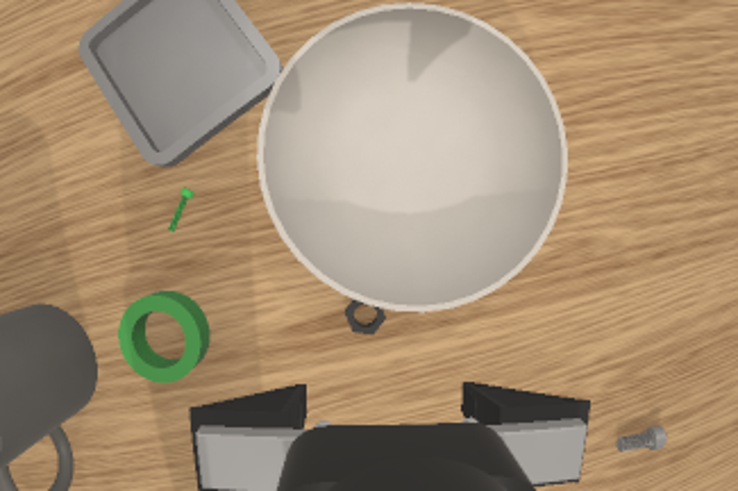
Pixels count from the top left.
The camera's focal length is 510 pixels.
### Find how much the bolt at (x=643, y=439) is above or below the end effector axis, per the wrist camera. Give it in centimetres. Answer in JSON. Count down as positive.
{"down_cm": 7.6}

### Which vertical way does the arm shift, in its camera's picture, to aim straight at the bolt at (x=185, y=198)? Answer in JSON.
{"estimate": "up"}

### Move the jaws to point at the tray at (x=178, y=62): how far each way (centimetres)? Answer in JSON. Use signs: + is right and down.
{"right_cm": -10.9, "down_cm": -14.9}

